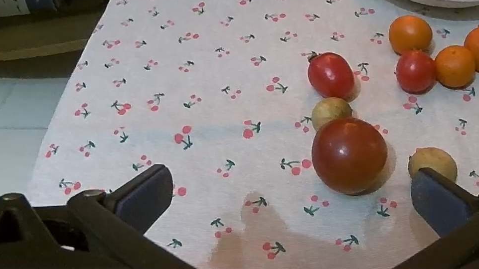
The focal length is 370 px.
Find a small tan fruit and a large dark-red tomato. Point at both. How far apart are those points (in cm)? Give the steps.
Small tan fruit: at (330, 109), depth ≈ 22.5 cm
Large dark-red tomato: at (349, 152), depth ≈ 18.9 cm
Difference in the image plane ≈ 2.1 cm
Depth difference = 22.5 − 18.9 = 3.6 cm
Distance = √(difference in the image plane² + depth difference²) = √(2.1² + 3.6²) = 4.2 cm
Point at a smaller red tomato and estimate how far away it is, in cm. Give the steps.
Pixel: (415, 71)
Opposite edges: (415, 50), (415, 93)
Size in pixels = 93 − 50 = 43 px
Real size ≈ 3.0 cm
Depth = focal length × real size / size in pixels = 370 × 3.0 / 43 = 25.8 cm
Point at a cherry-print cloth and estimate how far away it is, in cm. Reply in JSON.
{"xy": [189, 77], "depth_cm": 28.6}
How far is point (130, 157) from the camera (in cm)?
23.5
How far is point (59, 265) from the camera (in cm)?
5.5
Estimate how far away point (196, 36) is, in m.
0.321
